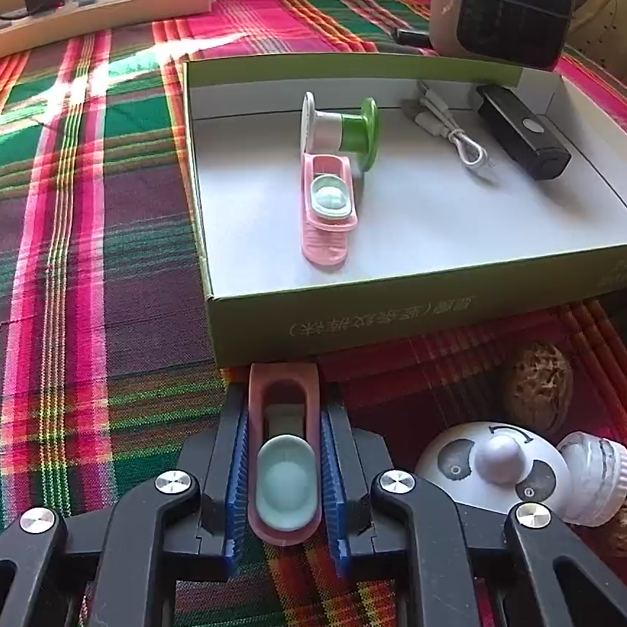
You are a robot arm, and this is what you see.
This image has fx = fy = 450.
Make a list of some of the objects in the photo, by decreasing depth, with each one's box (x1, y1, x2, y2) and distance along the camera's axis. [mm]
1. white usb cable: [401, 82, 488, 170]; 222 mm
2. black rectangular device: [477, 85, 571, 180]; 194 mm
3. green and white spool: [301, 92, 380, 171]; 176 mm

